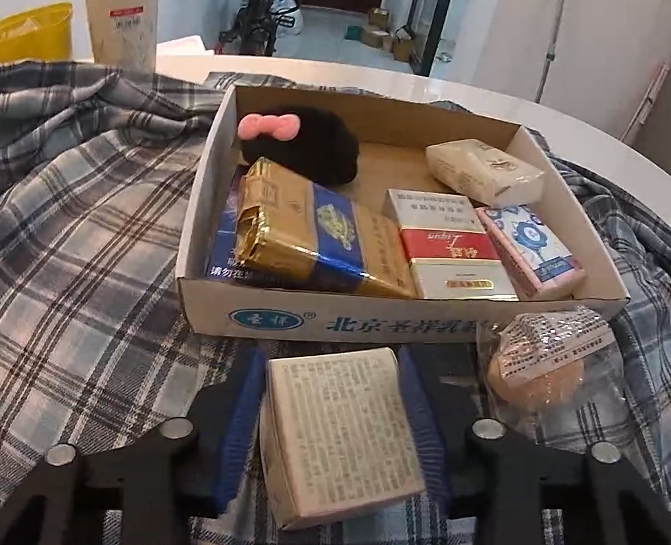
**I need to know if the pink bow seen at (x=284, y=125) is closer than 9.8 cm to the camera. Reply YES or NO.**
NO

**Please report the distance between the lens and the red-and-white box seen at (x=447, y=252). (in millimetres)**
approximately 208 mm

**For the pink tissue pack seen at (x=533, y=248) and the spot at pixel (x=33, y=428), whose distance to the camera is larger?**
the pink tissue pack seen at (x=533, y=248)

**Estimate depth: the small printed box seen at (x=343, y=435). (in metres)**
approximately 0.111 m

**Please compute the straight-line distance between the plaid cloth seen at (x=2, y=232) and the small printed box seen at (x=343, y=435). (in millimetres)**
approximately 214 mm

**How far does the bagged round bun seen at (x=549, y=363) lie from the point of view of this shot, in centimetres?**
approximately 14.4 cm

